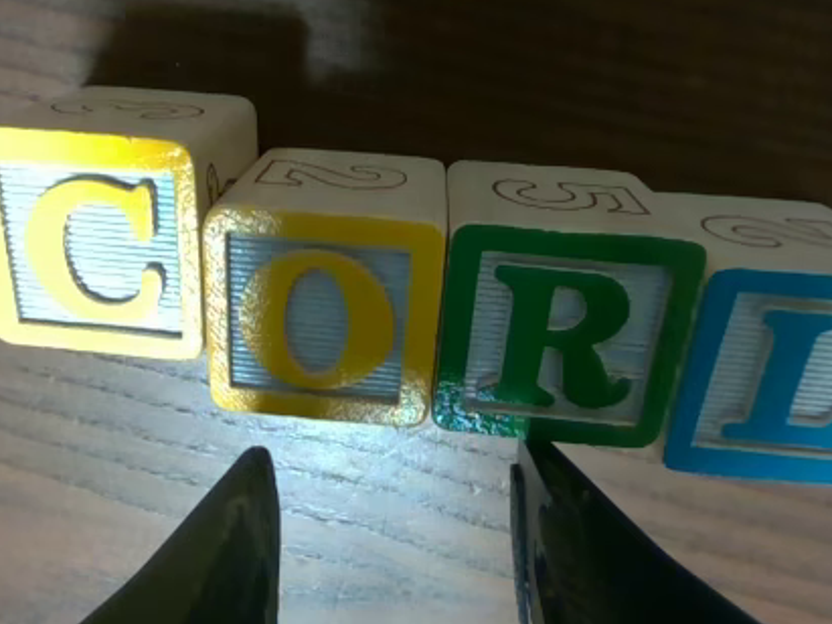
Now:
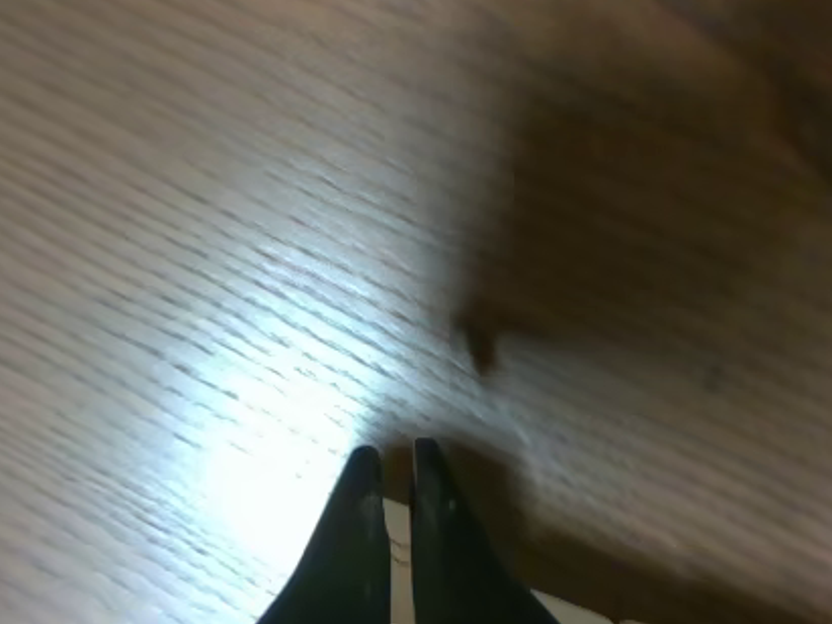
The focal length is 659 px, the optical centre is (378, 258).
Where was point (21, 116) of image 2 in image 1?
out of view
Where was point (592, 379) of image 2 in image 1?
out of view
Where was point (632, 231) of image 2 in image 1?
out of view
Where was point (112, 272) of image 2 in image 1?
out of view
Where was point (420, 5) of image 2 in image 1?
out of view
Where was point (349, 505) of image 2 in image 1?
on the gripper
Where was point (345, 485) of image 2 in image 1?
on the gripper
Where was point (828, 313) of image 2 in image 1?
out of view
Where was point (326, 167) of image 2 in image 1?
out of view
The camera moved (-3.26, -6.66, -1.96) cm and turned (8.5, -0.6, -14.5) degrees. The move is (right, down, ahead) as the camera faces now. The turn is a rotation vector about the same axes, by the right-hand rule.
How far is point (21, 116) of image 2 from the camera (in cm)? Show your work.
Match in image 1: out of view, so can't triangulate
Depth by eye ≈ 12.5 cm
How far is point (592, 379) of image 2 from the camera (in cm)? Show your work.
Match in image 1: out of view, so can't triangulate
Depth by eye ≈ 11.7 cm
